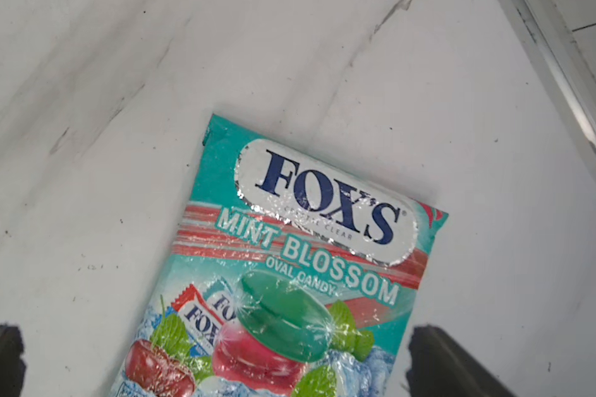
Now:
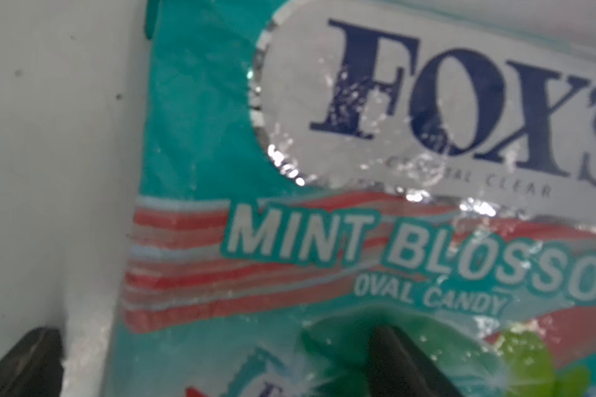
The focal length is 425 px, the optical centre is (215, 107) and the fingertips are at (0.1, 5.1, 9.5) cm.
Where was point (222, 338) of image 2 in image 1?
[208, 267]
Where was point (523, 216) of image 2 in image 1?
[340, 246]
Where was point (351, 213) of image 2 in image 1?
[268, 226]
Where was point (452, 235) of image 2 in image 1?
[310, 247]
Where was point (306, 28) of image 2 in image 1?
[258, 150]
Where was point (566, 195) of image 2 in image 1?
[358, 241]
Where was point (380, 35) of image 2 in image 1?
[285, 158]
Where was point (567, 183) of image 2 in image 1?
[359, 236]
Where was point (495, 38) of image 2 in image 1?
[331, 169]
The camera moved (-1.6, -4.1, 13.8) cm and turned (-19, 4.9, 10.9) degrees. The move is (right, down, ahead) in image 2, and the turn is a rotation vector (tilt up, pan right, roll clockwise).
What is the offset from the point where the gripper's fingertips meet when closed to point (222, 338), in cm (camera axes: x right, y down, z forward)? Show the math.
In image 1: (208, 267)
Lens distortion: small
With the camera's turn undone = (208, 267) rotated by (19, -4.9, -10.9) degrees = (189, 122)
Parallax in y = 122 − 338 = -216 px
Pixels from centre = 122 − 107 = 15 px
Depth = (focal length × move down − pixels from centre × move ahead) ÷ parallax = (425 × (-4.1) − 15 × 13.8) ÷ (-216) = (-1742.5 − 207) ÷ (-216) = -1949.5 ÷ (-216) = 9.0 cm
Right of the camera ≈ 0.1 cm
Down from the camera ≈ 4.6 cm
Offset = (right, down, depth) − fingertips = (0.1, 4.6, 9.0) − (0.1, 5.1, 9.5) = (0.0, -0.5, -0.5) cm
Between the fingers? yes
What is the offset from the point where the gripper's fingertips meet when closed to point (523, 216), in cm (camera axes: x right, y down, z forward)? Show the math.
In image 1: (340, 246)
Lens distortion: small
With the camera's turn undone = (340, 246) rotated by (19, -4.9, -10.9) degrees = (306, 79)
Parallax in x = 306 − 523 = -217 px
Pixels from centre = 306 − 215 = 91 px
Depth = (focal length × move right − pixels from centre × move ahead) ÷ parallax = (425 × (-1.6) − 91 × 13.8) ÷ (-217) = (-680 − 1255.8) ÷ (-217) = -1935.8 ÷ (-217) = 8.9 cm
Right of the camera = (x − centre x) × depth ÷ focal length = (523 − 215) × 8.9 ÷ 425 = 6.4 cm
Down from the camera = (y − centre y) × depth ÷ focal length = (216 − 107) × 8.9 ÷ 425 = 2.3 cm
Offset = (right, down, depth) − fingertips = (6.4, 2.3, 8.9) − (0.1, 5.1, 9.5) = (6.3, -2.8, -0.6) cm
Between the fingers? no
